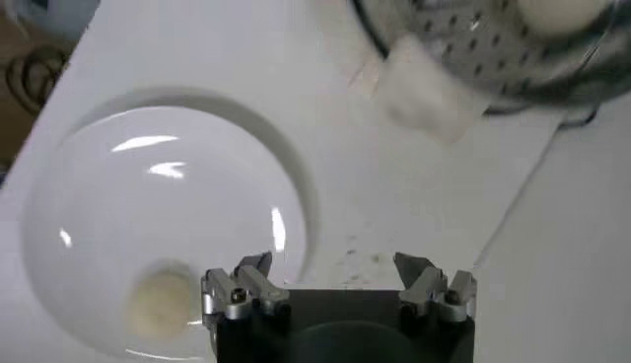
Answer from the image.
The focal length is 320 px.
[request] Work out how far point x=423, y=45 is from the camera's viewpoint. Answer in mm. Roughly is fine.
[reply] 218 millimeters.
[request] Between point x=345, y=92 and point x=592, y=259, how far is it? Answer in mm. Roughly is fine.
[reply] 348 millimeters.
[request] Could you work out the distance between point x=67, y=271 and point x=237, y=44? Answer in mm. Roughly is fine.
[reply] 338 millimeters.
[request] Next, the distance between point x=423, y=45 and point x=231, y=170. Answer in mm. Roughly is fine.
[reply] 269 millimeters.
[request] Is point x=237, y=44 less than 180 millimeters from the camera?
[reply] Nope.
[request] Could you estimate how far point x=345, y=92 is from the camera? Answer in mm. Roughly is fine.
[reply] 418 millimeters.
